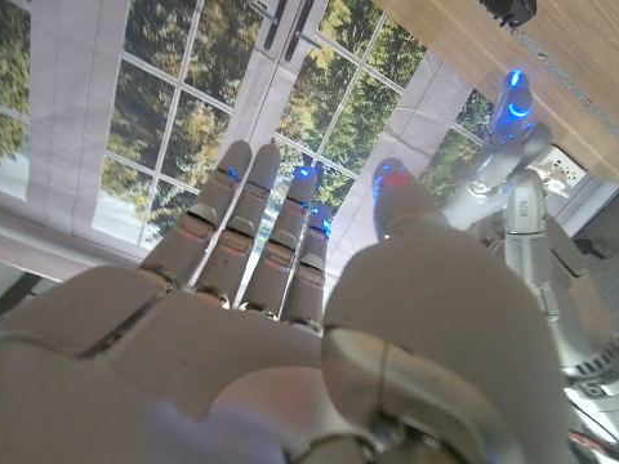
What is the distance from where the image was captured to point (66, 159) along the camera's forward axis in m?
0.606

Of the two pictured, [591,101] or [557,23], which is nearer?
[557,23]

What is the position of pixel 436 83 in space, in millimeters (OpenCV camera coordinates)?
(275, -302, 674)

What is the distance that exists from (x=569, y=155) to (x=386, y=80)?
0.475 metres

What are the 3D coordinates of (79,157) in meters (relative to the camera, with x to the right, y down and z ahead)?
(-0.518, -0.154, 0.609)

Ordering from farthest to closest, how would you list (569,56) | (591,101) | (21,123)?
(21,123) → (591,101) → (569,56)

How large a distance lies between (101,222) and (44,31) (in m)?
0.368

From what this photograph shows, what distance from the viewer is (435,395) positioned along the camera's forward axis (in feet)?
0.150

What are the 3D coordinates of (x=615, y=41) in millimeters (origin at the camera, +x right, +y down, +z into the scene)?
(307, -177, 328)

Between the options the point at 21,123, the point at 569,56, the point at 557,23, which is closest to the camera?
the point at 557,23

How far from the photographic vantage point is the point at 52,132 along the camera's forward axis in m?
0.579

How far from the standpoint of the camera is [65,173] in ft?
2.032

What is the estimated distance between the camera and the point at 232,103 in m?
0.614

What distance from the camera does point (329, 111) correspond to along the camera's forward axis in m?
0.656

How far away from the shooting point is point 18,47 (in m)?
0.508

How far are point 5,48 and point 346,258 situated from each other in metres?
0.845

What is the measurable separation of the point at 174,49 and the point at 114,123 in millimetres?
196

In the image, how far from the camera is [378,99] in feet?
2.178

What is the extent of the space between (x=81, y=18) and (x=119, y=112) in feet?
0.497

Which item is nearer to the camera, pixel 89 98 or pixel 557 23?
pixel 557 23

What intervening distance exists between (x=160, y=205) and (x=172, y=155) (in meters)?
0.124

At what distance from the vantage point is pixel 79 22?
509mm

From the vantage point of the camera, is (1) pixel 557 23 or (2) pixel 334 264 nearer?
(1) pixel 557 23
